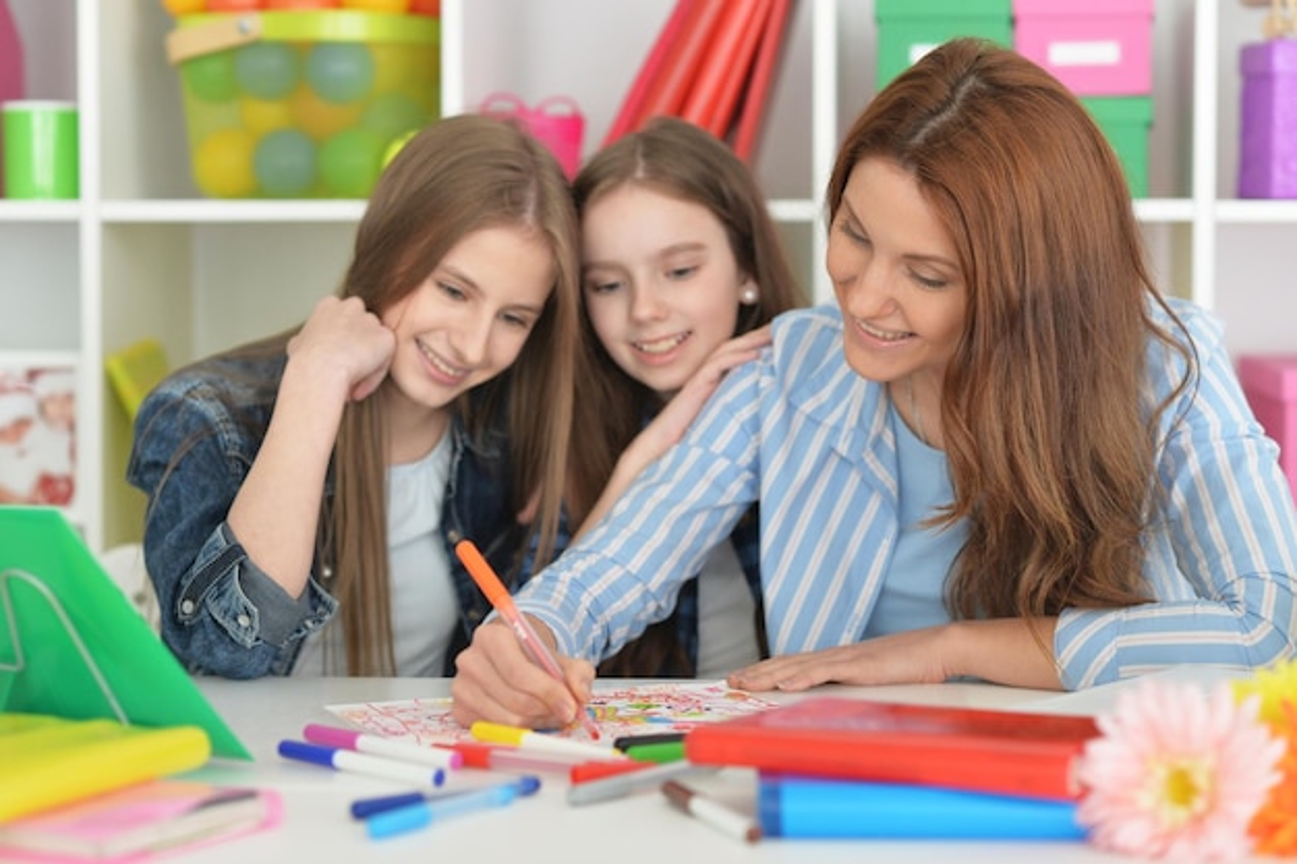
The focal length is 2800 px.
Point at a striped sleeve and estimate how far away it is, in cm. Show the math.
Location: (655, 529)
Edge pixels: (560, 649), (767, 371)
Apparent size = √((767 - 560)² + (649 - 371)²) = 347 px
Physical size ≈ 25.3 cm
Depth = focal length × physical size / apparent size = 2800 × 25.3 / 347 = 204.1 cm
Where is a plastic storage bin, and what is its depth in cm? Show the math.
Location: (301, 98)
Edge pixels: (185, 117), (438, 77)
Apparent size = √((438 - 185)² + (117 - 77)²) = 256 px
Physical size ≈ 23.9 cm
Depth = focal length × physical size / apparent size = 2800 × 23.9 / 256 = 261.4 cm
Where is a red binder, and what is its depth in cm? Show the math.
Location: (904, 746)
Edge pixels: (684, 738), (1078, 755)
Apparent size = √((1078 - 684)² + (755 - 738)²) = 394 px
Physical size ≈ 19.9 cm
Depth = focal length × physical size / apparent size = 2800 × 19.9 / 394 = 141.4 cm
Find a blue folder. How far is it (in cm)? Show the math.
Location: (902, 811)
Edge pixels: (757, 802), (1076, 819)
Apparent size = √((1076 - 757)² + (819 - 802)²) = 319 px
Physical size ≈ 15.9 cm
Depth = focal length × physical size / apparent size = 2800 × 15.9 / 319 = 139.6 cm
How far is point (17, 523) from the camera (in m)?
1.478
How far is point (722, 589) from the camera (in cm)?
227.7
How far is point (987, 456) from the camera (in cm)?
192.0
